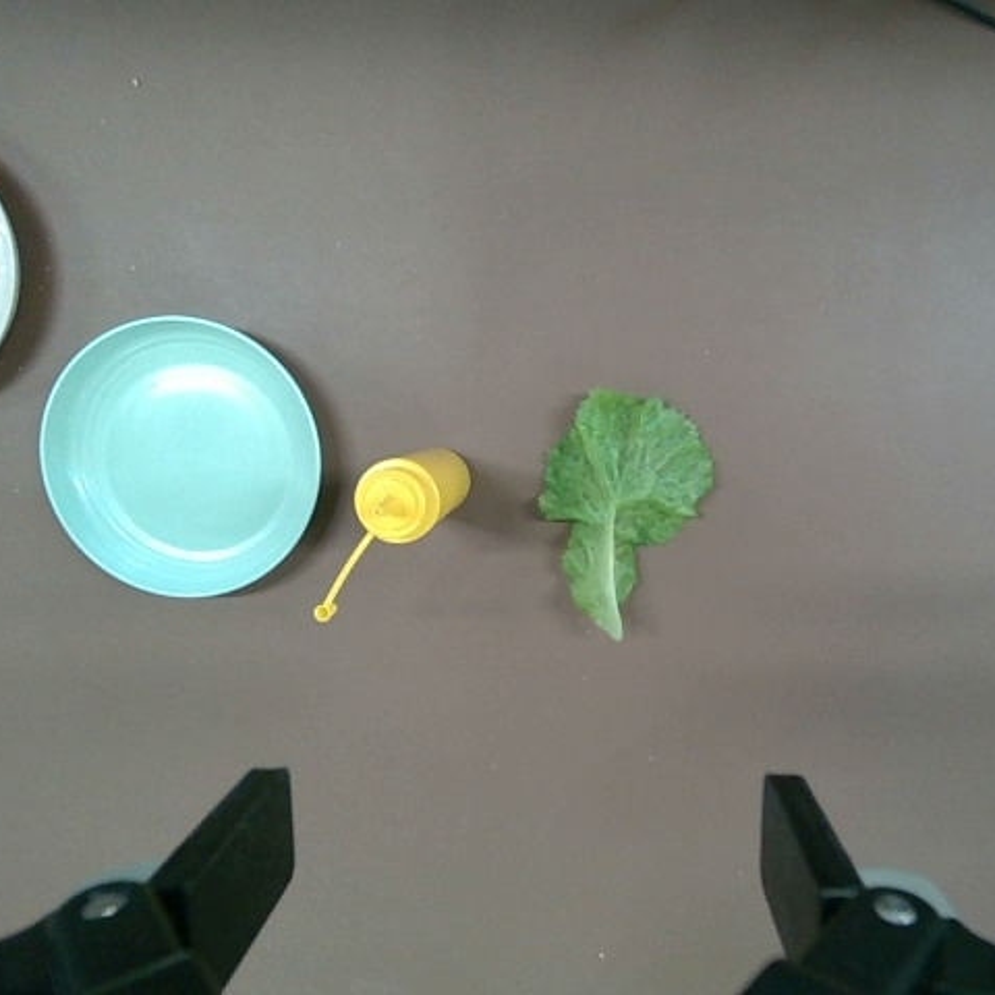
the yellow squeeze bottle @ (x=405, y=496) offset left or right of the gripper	Left 8.6 cm.
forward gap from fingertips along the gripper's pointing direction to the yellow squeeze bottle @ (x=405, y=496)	27.9 cm.
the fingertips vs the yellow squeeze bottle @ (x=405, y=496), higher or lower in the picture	Lower.
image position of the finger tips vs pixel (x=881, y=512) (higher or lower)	Lower.
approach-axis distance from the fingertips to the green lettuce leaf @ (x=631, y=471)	41.0 cm.
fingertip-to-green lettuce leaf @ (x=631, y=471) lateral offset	Right 4.5 cm.
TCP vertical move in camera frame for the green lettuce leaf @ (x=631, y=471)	Up.
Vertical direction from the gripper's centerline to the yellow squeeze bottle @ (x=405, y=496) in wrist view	Up.
